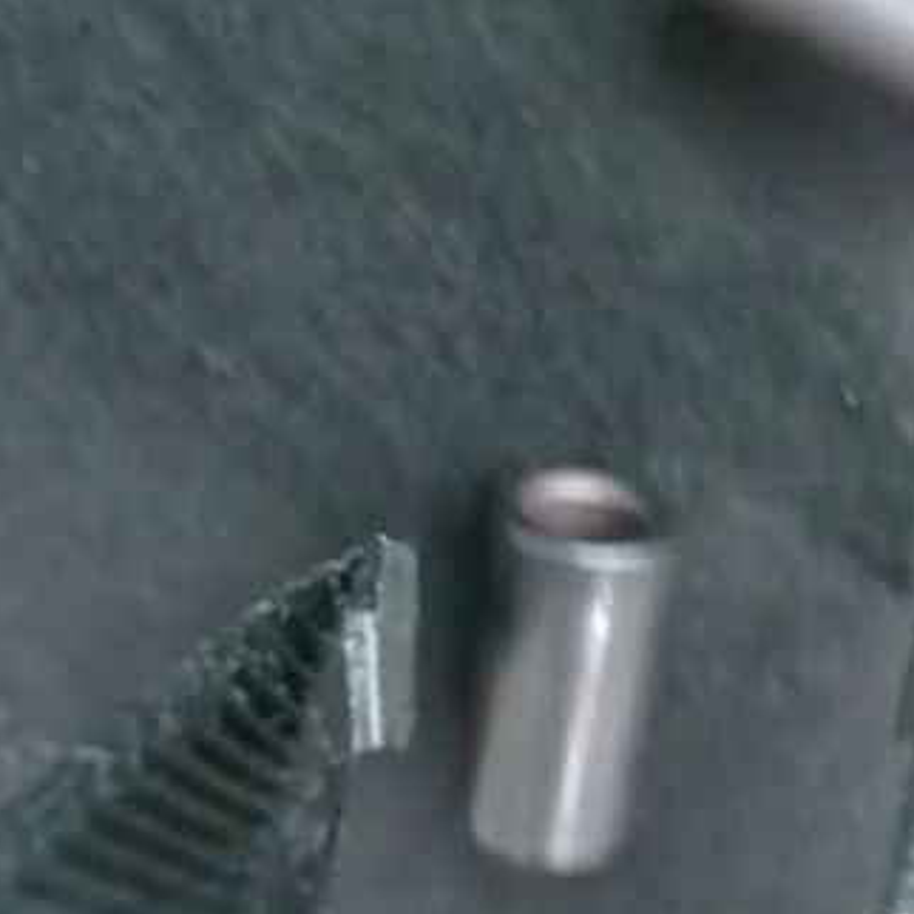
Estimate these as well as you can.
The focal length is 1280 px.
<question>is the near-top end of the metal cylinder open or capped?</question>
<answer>It's open, you can see into it.</answer>
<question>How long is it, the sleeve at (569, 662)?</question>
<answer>About 4.1cm.</answer>
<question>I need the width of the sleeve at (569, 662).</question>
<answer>About 1.6cm.</answer>
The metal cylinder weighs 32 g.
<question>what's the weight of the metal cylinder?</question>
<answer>32 g</answer>
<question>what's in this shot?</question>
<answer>A shiny hollow metal cylinder on a dark grey surface, with a ridged gripper finger next to it and a blurry pale object in the top right corner.</answer>
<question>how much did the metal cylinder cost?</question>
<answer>Can't tell from a photo.</answer>
